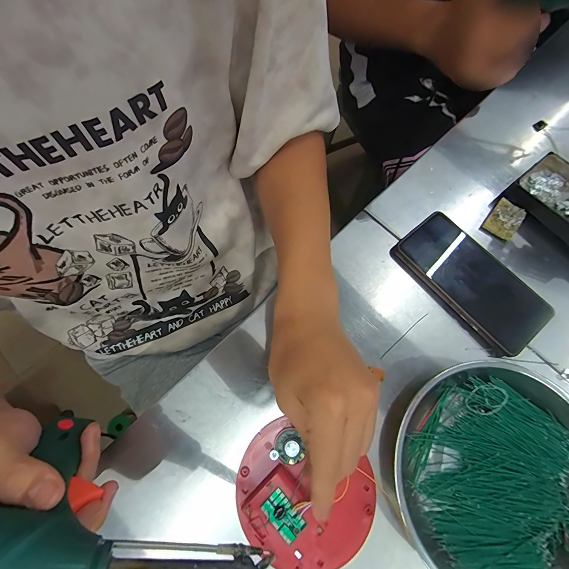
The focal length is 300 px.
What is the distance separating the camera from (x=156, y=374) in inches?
16.34

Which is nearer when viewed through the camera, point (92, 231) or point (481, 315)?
point (92, 231)

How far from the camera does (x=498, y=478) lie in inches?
10.77

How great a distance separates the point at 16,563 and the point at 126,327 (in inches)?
11.16

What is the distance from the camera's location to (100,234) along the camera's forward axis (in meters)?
0.25

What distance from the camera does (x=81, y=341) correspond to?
385 mm

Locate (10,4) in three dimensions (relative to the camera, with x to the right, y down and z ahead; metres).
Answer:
(-0.121, -0.124, 0.132)

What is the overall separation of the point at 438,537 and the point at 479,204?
56.1 centimetres

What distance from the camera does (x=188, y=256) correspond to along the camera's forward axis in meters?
0.31

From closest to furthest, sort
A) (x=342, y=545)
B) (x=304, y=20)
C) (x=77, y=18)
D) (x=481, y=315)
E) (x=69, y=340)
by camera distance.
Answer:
(x=77, y=18), (x=304, y=20), (x=342, y=545), (x=481, y=315), (x=69, y=340)

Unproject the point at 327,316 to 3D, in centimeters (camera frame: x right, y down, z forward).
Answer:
(3.6, 2.7, 25.0)

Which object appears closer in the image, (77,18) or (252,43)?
(77,18)

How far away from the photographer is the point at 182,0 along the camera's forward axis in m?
0.17

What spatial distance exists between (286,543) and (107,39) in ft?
1.19

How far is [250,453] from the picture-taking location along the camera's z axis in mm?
279

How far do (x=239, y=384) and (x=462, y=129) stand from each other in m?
0.67

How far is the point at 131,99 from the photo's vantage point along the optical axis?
0.18 metres

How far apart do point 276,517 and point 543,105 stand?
88.7 cm

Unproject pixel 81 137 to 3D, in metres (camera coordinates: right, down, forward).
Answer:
(-0.122, -0.089, 0.180)

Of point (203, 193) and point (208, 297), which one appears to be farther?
point (208, 297)

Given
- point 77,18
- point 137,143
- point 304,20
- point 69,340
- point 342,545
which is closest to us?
point 77,18

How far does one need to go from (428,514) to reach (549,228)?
1.131 ft

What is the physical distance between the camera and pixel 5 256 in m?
0.22
